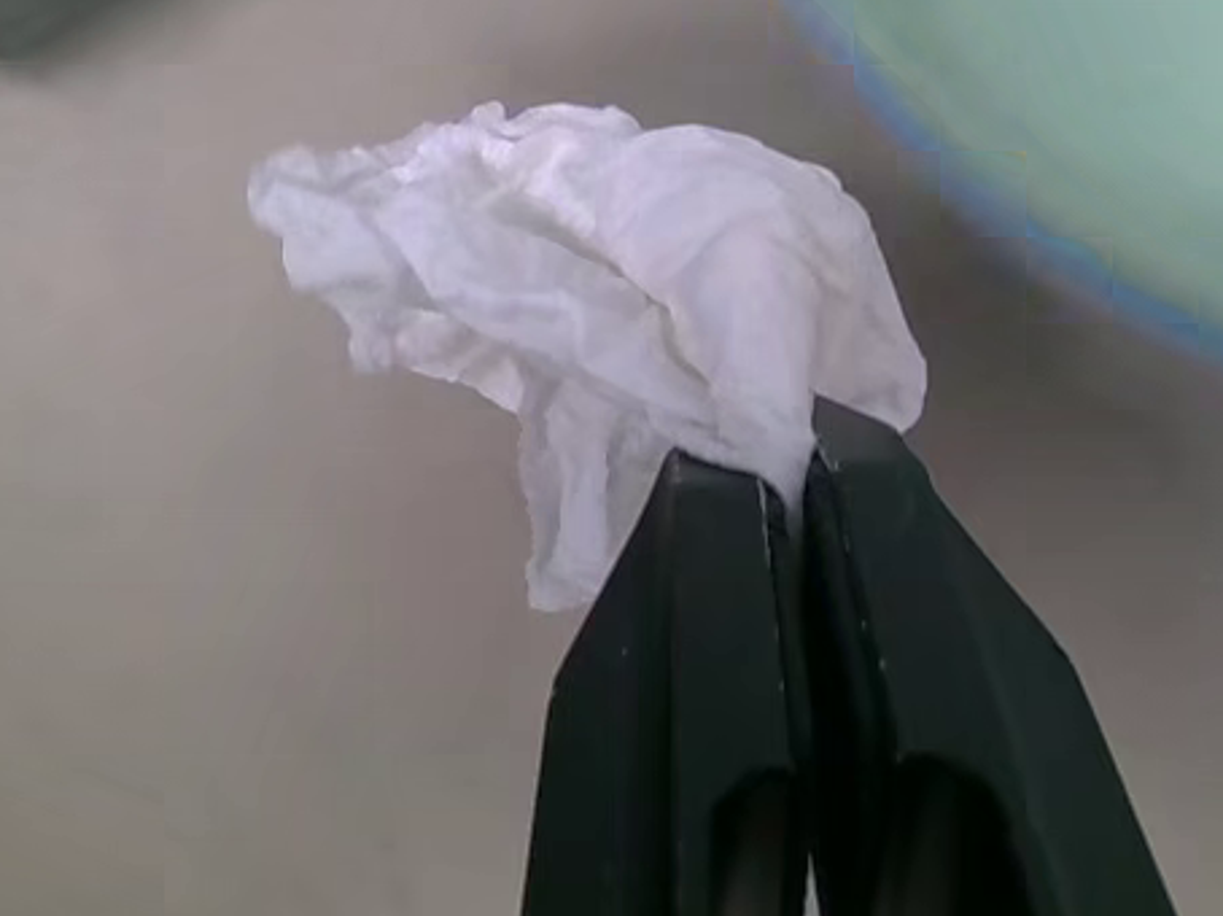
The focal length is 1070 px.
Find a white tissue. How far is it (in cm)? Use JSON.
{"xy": [655, 292], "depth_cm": 8.9}
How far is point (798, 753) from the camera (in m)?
0.061
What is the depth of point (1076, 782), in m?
0.060
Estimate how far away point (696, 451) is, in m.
0.080
